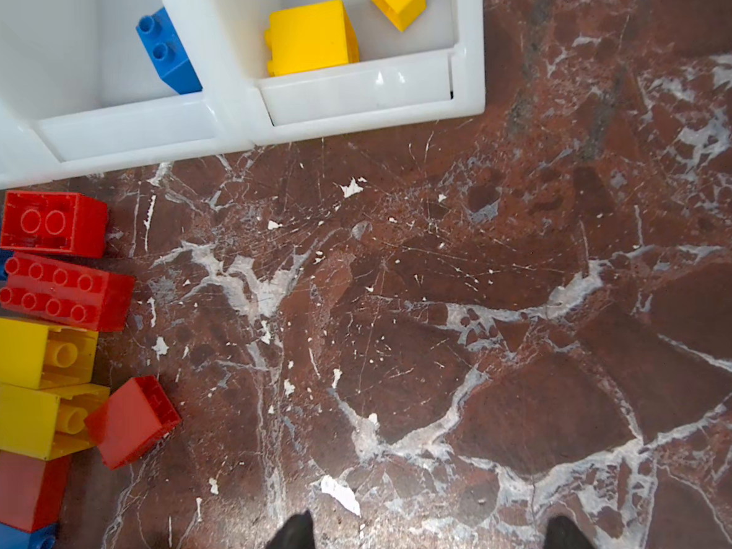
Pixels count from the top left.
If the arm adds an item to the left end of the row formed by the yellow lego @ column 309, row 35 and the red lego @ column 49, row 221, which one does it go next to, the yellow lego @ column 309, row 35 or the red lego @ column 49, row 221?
the red lego
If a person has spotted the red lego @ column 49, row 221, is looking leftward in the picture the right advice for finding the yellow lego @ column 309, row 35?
no
